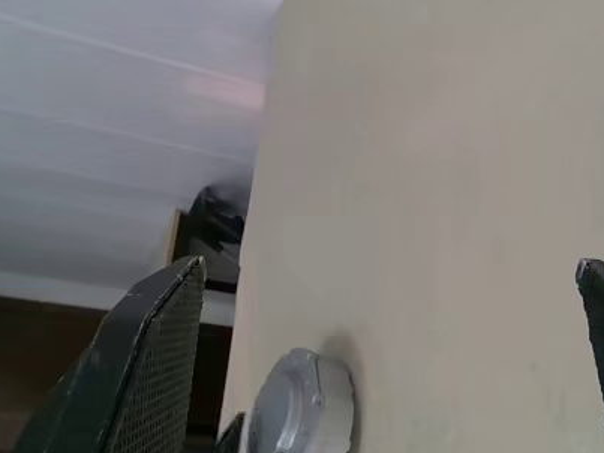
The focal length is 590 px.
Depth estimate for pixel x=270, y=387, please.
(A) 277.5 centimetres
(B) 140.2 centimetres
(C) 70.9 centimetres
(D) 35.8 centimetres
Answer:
D
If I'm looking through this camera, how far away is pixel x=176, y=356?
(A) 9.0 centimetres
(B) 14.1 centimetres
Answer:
A
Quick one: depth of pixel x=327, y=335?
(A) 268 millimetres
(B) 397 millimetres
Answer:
B
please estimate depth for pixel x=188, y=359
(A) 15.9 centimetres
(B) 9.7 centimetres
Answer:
B
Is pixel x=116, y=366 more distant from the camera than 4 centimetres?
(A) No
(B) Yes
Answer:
B
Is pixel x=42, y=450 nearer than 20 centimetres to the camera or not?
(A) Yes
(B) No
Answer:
A
